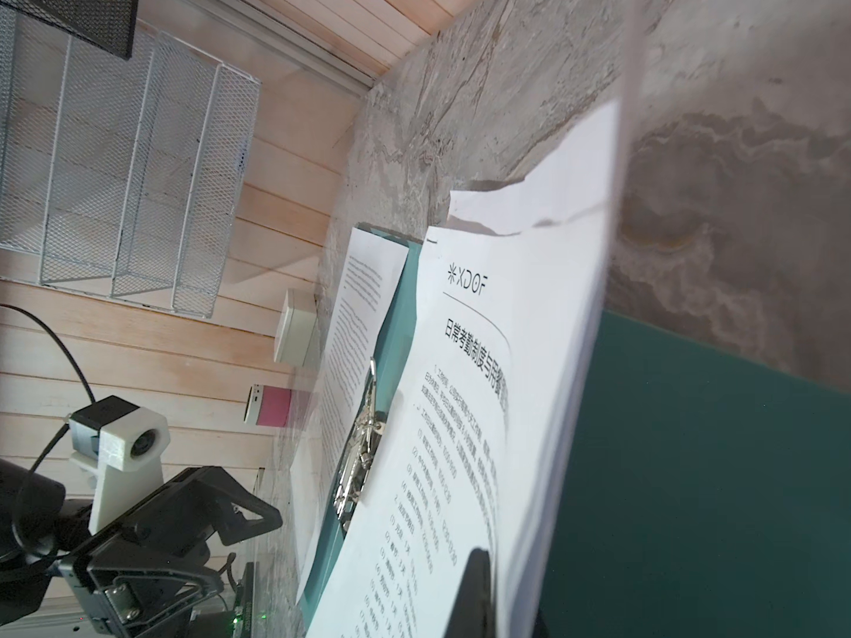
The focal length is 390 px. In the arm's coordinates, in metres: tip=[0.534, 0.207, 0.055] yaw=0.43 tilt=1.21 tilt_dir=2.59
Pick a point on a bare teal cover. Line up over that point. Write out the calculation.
Bare teal cover: pixel (709, 486)
Going straight down, the gripper lands at: (578, 561)
Gap right in the picture ≈ 0.042 m
Gap up in the picture ≈ 0.016 m
Picture right, in the arm's axes = (cos(yaw), sin(yaw)) = (cos(0.43), sin(0.43)) = (0.909, 0.417)
Picture up, in the arm's axes = (-sin(yaw), cos(yaw)) = (-0.417, 0.909)
Move = gap right * picture right + gap up * picture up = 0.042 * (0.909, 0.417) + 0.016 * (-0.417, 0.909) = (0.032, 0.032) m
New position = tip + move = (0.534, 0.207) + (0.032, 0.032) = (0.566, 0.239) m
Length of the move = sqrt(0.032^2 + 0.032^2) = 0.045 m
Lined up before moving (within 0.02 m)? 0.045 >= 0.02, so no
